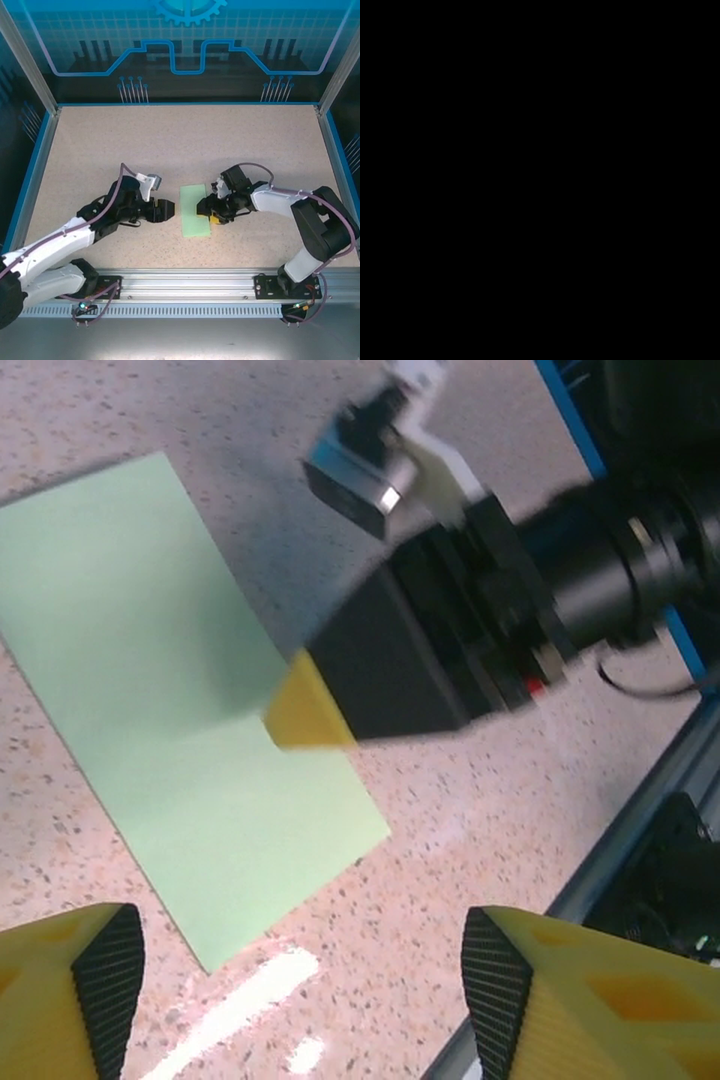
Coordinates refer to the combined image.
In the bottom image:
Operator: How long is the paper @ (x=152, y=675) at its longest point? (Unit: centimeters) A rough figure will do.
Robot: 21 cm.
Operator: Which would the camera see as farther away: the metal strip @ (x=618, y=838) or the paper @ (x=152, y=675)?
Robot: The metal strip.
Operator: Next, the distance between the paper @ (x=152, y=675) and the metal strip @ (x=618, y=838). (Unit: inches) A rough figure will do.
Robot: 14 in.
